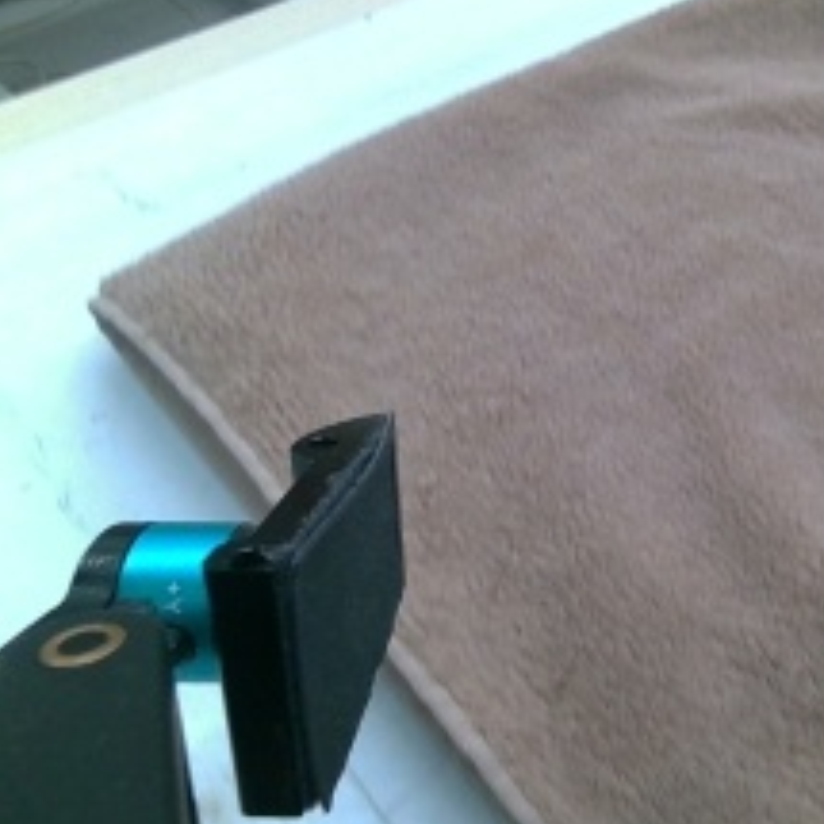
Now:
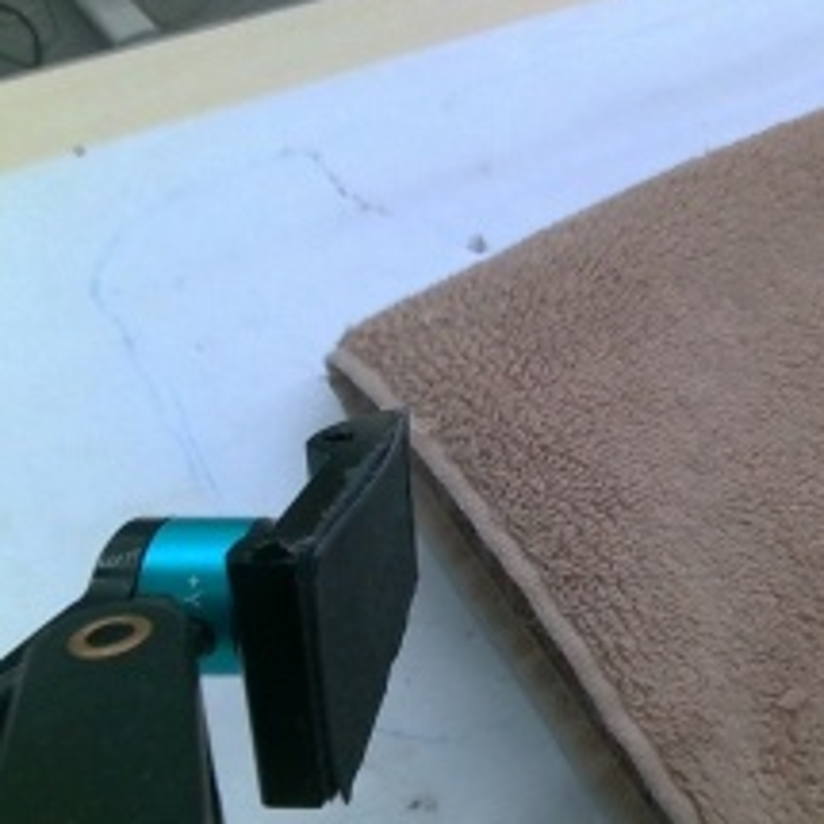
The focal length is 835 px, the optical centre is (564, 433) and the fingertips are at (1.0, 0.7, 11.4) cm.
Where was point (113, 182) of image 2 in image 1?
out of view
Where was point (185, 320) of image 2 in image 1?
out of view
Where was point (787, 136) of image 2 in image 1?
[459, 101]
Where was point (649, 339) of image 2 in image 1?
[331, 256]
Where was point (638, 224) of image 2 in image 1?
[324, 178]
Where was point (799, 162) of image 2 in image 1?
[466, 120]
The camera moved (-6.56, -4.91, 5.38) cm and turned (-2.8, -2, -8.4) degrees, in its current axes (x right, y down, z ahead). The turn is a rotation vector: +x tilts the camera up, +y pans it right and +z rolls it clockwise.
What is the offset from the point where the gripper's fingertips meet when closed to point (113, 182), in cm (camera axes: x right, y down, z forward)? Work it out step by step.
In image 1: out of view, so can't triangulate
Estimated depth ~ 23.2 cm
Right of the camera ~ -12.7 cm
Down from the camera ~ -7.1 cm
Offset = (right, down, depth) - fingertips = (-12.7, -7.1, 23.2) - (1.0, 0.7, 11.4) = (-13.7, -7.8, 11.8) cm
Would closing now pinch that exact spot? no
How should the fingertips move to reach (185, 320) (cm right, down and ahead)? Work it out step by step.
In image 1: out of view, so can't triangulate
Estimated depth ~ 20.6 cm
Right of the camera = (x - centre x) * depth / focal length = (185 - 564) * 20.6 / 835 = -9.4 cm
Down from the camera = (y - centre y) * depth / focal length = (320 - 433) * 20.6 / 835 = -2.8 cm
Offset = (right, down, depth) - fingertips = (-9.4, -2.8, 20.6) - (1.0, 0.7, 11.4) = (-10.4, -3.5, 9.2) cm
Would closing now pinch that exact spot? no
